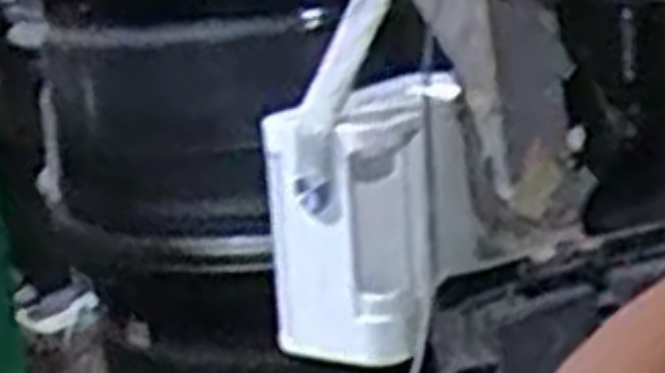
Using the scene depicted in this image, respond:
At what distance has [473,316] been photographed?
0.843 m

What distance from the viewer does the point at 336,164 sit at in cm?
81.9

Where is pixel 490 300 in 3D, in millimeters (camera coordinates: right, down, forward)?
(99, 71, 843)

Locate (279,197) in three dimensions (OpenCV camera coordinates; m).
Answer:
(-0.033, 0.007, 0.846)

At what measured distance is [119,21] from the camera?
1.048 meters

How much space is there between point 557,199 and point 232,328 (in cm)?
37.0

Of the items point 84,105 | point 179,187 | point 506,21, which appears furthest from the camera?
point 84,105

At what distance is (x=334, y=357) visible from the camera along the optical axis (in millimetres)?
856

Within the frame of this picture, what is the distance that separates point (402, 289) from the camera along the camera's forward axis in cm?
83.3

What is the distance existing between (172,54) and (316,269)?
1.024 feet

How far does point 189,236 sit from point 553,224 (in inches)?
12.93

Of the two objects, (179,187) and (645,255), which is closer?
(645,255)

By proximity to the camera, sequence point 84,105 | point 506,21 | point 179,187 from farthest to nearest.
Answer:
1. point 84,105
2. point 179,187
3. point 506,21

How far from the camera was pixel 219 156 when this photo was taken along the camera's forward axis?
1.051 metres

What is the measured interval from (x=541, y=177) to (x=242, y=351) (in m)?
0.381

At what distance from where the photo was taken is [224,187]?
1064mm

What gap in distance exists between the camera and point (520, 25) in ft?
2.696

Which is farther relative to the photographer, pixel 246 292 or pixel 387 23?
pixel 246 292

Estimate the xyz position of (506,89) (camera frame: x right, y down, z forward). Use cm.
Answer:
(10.8, -6.0, 83.2)

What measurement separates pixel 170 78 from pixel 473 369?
1.237 ft

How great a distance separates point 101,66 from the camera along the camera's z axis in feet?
3.470

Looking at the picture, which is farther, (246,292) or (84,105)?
(84,105)

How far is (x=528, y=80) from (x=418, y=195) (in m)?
0.099
